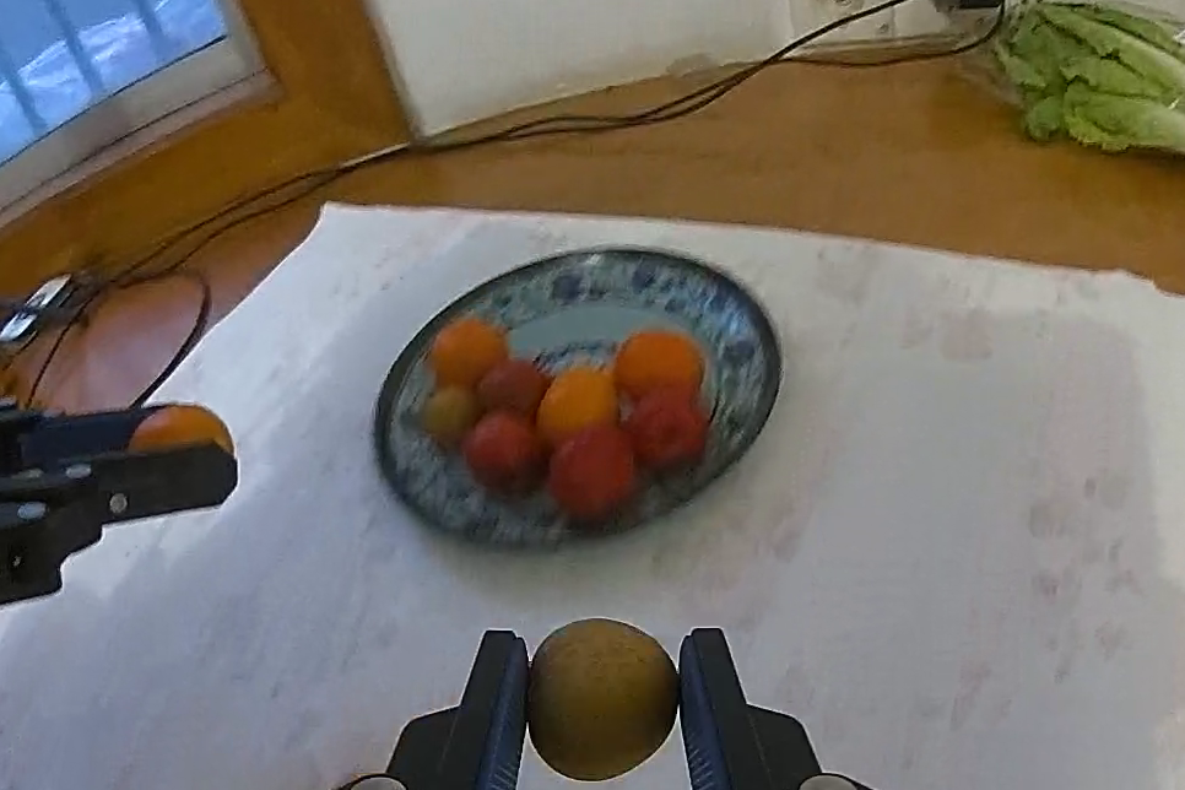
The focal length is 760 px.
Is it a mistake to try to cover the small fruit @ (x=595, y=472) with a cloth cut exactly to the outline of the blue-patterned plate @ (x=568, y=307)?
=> no
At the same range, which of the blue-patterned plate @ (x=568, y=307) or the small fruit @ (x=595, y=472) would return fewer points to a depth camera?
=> the small fruit
